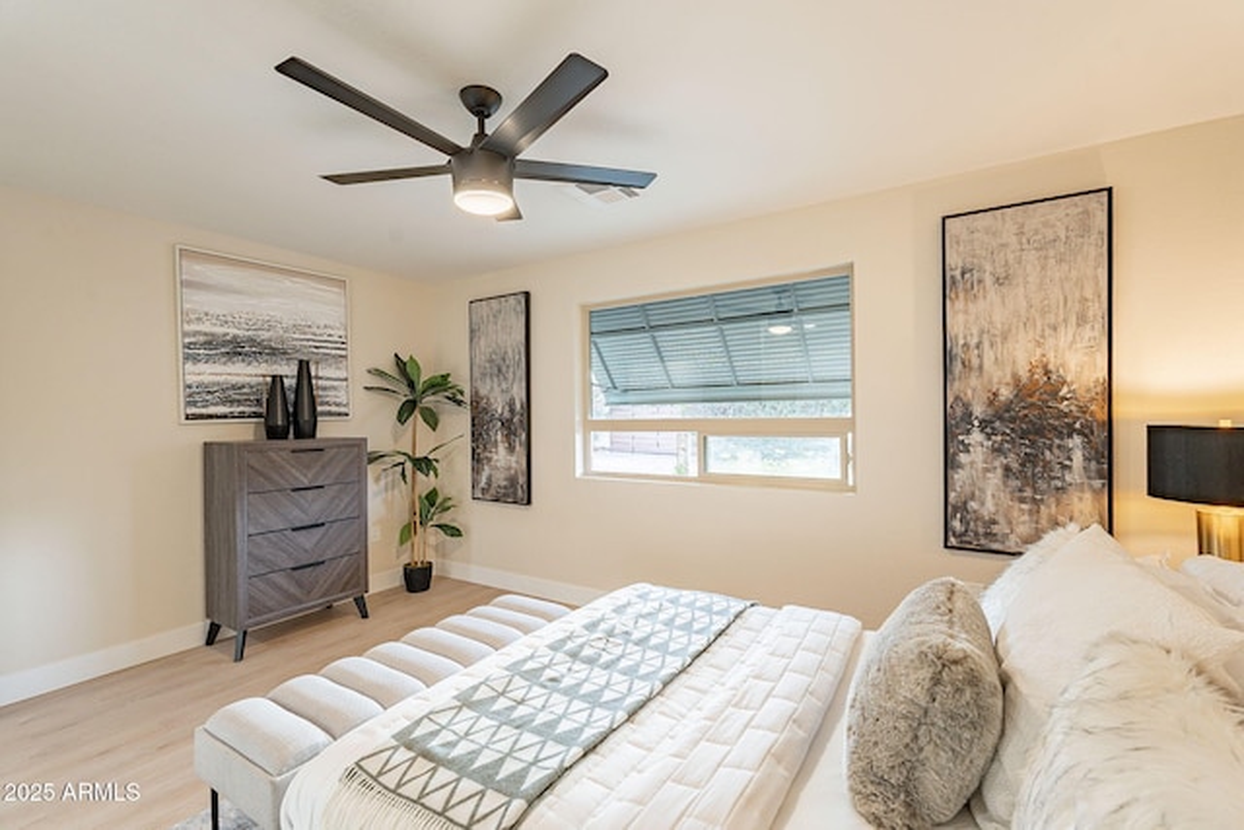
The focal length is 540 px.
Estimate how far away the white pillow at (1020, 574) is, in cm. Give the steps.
Edge pixels: (1075, 523), (989, 630)
Real size ≈ 38.4 cm
Apparent size = √((1075 − 989)² + (630 − 523)²) = 137 px
Distance from the camera = focal length × real size / apparent size = 540 × 38.4 / 137 = 151.4 cm
